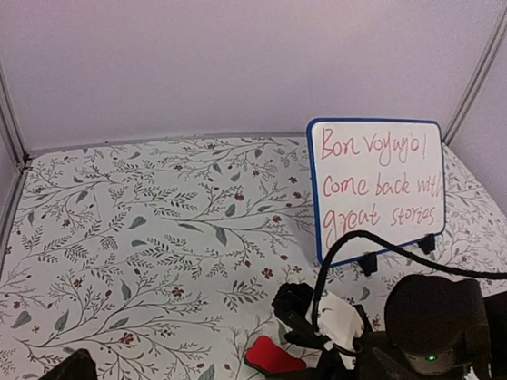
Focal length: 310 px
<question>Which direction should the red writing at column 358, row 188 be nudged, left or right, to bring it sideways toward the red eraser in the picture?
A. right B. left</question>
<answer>B.</answer>
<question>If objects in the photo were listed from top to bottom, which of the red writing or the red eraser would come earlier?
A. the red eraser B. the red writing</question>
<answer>B.</answer>
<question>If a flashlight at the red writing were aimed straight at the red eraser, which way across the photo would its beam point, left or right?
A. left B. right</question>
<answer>A.</answer>
